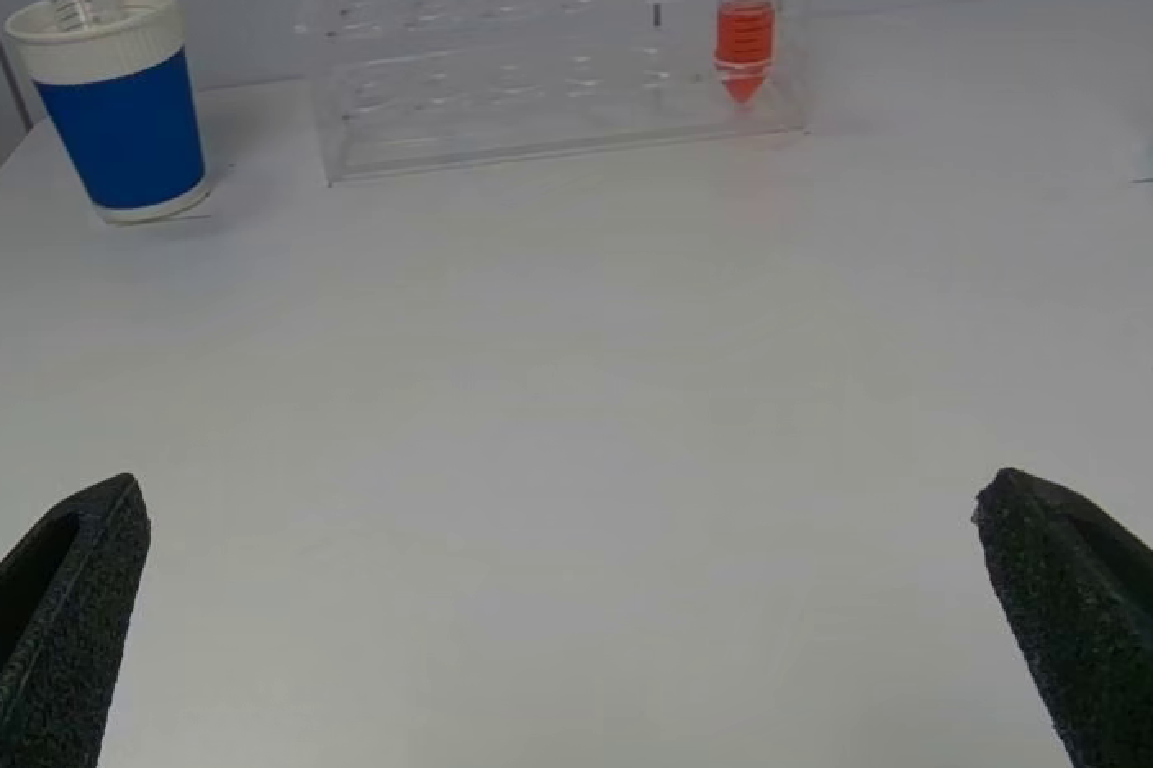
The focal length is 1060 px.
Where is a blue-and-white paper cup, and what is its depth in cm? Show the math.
Pixel: (110, 69)
Endpoints: (94, 26), (137, 220)
Span in pixels = √((137 − 94)² + (220 − 26)²) = 199 px
True span ≈ 8.8 cm
Depth = focal length × true span / span in pixels = 1060 × 8.8 / 199 = 46.9 cm
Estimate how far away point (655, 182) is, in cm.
48.8
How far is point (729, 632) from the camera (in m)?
0.278
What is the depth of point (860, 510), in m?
0.307
